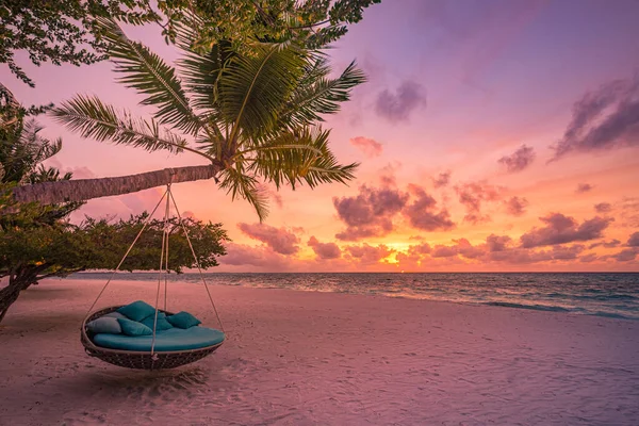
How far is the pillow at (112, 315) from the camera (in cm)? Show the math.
Endpoints: (100, 316), (128, 318)
Physical size ≈ 38.1 cm
Size in the image = √((128 − 100)² + (318 − 316)²) = 28 px
Focal length ≈ 370 px
Depth = focal length × physical size ÷ size in the image = 370 × 38.1 ÷ 28 = 503.5 cm
